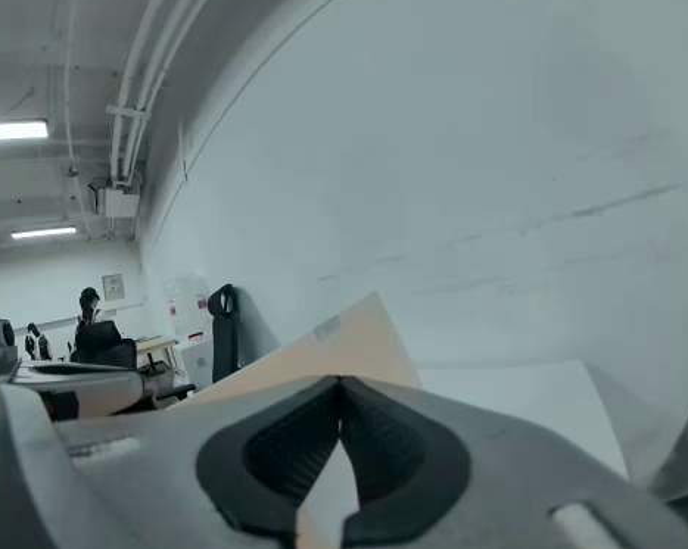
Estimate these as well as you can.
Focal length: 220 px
### Compare the depth of the spot at [542, 186] and the spot at [198, 287]; which is closer to the camera?
I'd say the spot at [542, 186].

### depth from camera for the spot at [371, 228]
In m, please.
Estimated at 0.623 m.

### Along the viewing direction, how far away is the spot at [382, 243] (m)?
Roughly 0.612 m.

### The spot at [255, 331] or the spot at [463, 125], which one's closer?
The spot at [463, 125] is nearer.

### Give me the range from the camera to the spot at [401, 78]. In m, please.
Its depth is about 0.481 m.

